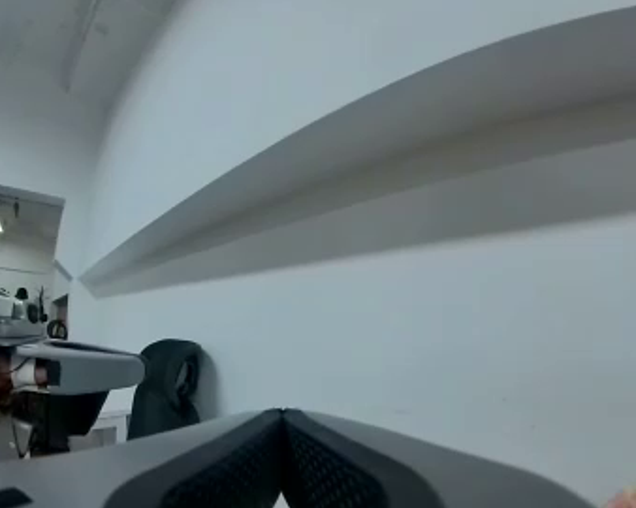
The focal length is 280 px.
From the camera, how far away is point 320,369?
495 millimetres

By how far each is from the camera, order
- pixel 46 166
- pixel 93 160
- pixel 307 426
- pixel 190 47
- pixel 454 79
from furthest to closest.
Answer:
pixel 93 160, pixel 46 166, pixel 190 47, pixel 454 79, pixel 307 426

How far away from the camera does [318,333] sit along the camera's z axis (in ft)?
1.677

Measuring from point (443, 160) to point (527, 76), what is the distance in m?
0.173

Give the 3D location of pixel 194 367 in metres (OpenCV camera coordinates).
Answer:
(-0.349, 0.323, 0.724)

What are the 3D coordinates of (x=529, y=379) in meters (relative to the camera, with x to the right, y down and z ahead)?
(0.272, 0.152, 0.301)

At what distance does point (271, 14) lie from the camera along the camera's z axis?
0.526 meters

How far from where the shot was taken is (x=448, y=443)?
340 mm

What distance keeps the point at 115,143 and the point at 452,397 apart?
78.56 inches

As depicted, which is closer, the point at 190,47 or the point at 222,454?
the point at 222,454

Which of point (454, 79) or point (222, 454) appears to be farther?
point (454, 79)

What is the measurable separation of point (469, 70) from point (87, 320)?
2.531 meters

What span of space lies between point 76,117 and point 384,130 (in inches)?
114.74

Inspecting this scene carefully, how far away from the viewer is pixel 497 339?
13.23 inches

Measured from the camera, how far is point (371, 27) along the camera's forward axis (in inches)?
13.55

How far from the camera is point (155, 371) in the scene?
0.727 metres

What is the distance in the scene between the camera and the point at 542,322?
30.7 cm

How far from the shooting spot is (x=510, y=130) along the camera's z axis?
1.197 ft

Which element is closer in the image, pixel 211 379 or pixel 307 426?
pixel 307 426

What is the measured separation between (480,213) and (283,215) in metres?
0.391

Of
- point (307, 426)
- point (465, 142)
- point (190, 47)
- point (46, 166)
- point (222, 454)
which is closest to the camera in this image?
point (222, 454)

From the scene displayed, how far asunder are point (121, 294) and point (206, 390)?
1.023m

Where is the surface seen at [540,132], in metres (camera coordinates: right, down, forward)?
(0.315, -0.174, 0.338)
